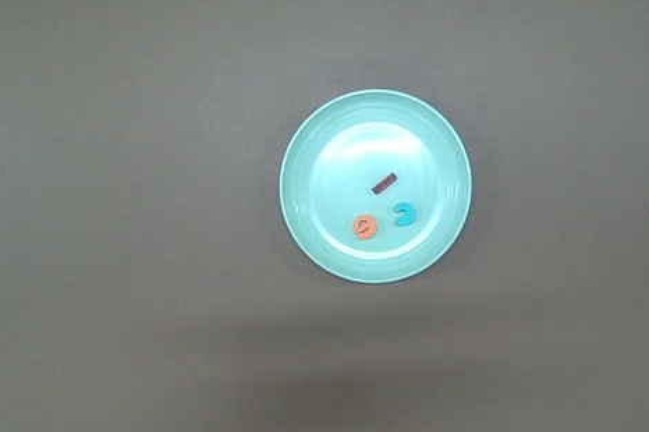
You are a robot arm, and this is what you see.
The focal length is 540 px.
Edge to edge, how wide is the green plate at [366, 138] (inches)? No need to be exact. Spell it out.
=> Eight inches.
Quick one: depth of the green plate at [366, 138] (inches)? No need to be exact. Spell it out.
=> Twenty-two inches.
